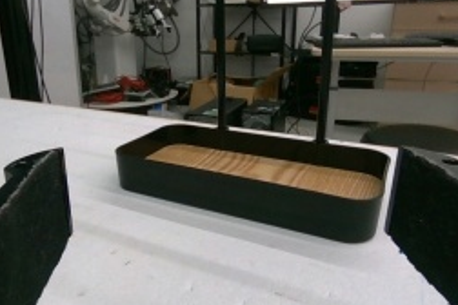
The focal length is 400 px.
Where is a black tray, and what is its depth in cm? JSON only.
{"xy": [248, 196], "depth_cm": 26.1}
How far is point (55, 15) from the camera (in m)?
2.36
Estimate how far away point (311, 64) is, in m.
2.62
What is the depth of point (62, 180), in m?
0.10
